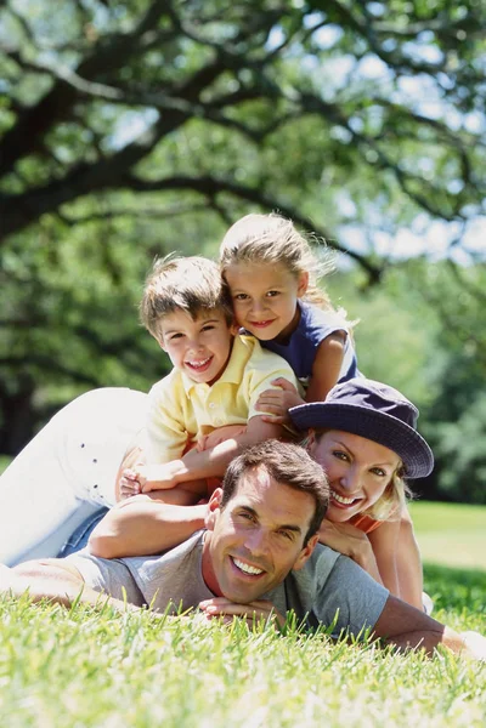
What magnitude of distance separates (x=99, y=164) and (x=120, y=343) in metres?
9.17

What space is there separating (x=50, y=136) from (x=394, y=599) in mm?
13302

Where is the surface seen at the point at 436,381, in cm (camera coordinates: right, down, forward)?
(1007, 92, 4962)

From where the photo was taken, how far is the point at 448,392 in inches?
1961

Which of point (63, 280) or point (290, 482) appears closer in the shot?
point (290, 482)

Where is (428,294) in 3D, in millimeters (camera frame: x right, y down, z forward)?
(2826, -1066, 14562)

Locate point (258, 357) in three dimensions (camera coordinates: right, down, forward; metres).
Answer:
(0.06, -0.03, 4.04)

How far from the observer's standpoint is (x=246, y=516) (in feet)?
11.0

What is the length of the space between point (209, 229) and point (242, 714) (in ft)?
75.8

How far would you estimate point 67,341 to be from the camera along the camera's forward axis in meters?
22.2

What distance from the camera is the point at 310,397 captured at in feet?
13.6

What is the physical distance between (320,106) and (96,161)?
4948 millimetres

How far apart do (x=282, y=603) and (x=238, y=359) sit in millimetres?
1044

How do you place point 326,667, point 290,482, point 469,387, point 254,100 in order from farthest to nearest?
point 469,387, point 254,100, point 290,482, point 326,667

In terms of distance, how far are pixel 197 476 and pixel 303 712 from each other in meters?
1.72

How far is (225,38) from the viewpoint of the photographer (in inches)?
468

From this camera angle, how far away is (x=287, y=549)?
11.0 ft

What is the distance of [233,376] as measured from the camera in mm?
4016

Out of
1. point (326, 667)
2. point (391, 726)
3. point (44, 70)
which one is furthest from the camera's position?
point (44, 70)

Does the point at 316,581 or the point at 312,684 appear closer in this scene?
the point at 312,684

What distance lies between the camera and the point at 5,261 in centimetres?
2166

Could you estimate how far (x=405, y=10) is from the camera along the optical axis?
9914 millimetres
